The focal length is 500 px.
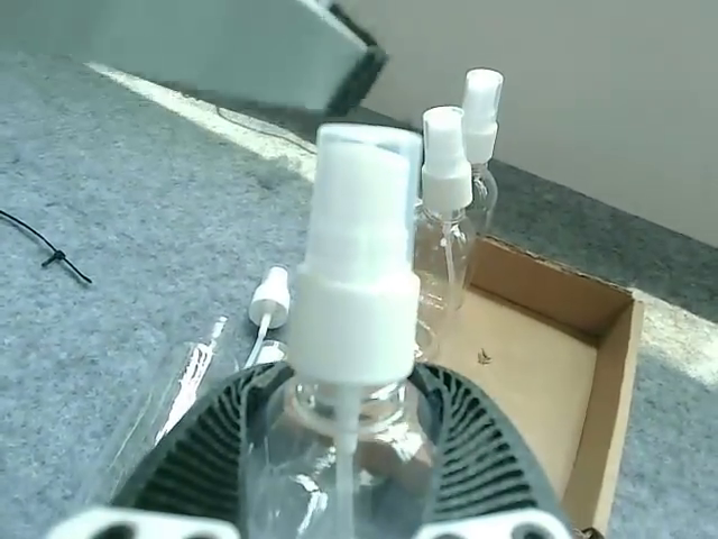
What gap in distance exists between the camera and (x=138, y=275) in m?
0.319

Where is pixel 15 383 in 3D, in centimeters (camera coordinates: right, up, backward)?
(-18.1, -5.7, -25.6)

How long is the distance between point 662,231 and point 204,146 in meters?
0.394

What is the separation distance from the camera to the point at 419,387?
0.108m

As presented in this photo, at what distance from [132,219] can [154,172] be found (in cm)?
6.0

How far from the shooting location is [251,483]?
0.087 m

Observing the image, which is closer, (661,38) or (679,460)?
(679,460)

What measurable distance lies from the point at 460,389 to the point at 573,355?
0.764 feet

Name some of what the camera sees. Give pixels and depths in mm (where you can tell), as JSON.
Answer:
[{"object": "clear bottle", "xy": [342, 477]}, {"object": "uncapped bottle", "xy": [180, 393], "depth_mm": 263}]

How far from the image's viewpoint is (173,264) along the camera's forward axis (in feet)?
1.082

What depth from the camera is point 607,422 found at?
0.794 feet

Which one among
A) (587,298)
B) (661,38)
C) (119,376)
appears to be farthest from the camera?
(661,38)

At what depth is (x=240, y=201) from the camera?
386mm

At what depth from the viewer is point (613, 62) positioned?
38.9 centimetres

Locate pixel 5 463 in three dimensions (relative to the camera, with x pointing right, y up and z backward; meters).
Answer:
(-0.166, -0.087, -0.227)

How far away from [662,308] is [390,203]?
1.097ft

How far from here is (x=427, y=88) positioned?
0.481 meters

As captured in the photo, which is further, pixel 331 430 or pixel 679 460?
pixel 679 460
